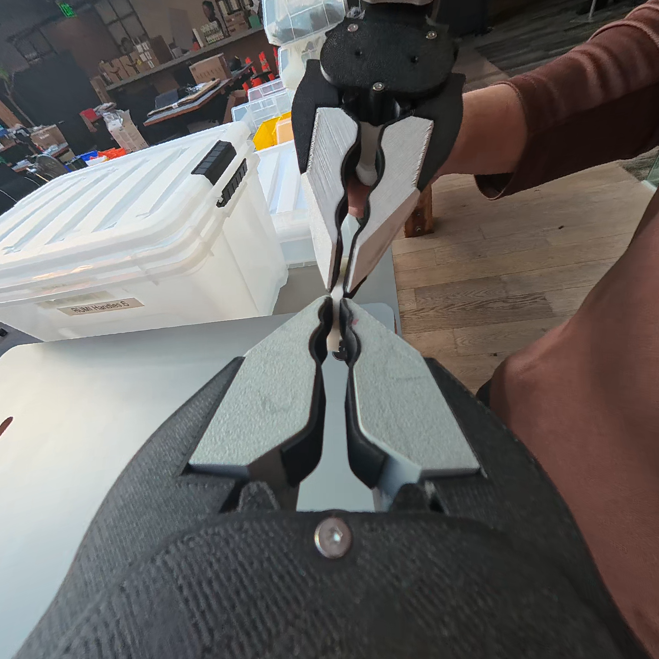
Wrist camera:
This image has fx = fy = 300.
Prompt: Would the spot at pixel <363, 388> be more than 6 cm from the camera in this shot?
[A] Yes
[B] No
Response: A

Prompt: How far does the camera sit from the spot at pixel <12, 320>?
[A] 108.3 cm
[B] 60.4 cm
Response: B

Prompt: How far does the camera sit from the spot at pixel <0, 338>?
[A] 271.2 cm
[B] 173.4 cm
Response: A

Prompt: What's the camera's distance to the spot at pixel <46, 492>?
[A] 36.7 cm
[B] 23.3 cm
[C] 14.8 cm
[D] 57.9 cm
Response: A

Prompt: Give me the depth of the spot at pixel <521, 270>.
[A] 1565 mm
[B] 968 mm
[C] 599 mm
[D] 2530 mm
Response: A

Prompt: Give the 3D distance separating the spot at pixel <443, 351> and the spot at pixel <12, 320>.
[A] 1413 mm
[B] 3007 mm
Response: A

